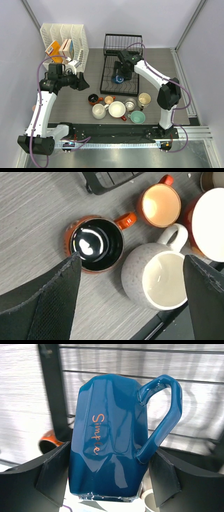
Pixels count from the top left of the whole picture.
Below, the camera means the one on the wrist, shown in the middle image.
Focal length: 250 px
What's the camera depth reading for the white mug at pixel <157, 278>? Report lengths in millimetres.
408 millimetres

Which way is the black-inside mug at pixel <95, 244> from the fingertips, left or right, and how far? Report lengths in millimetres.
left 62 millimetres

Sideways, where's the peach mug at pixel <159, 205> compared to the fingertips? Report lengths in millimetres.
right 35 millimetres

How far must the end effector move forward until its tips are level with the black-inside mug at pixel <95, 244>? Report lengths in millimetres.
136 millimetres

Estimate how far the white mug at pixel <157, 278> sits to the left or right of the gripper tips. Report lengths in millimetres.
right 33 millimetres

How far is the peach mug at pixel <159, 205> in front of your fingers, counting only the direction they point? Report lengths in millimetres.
181 millimetres

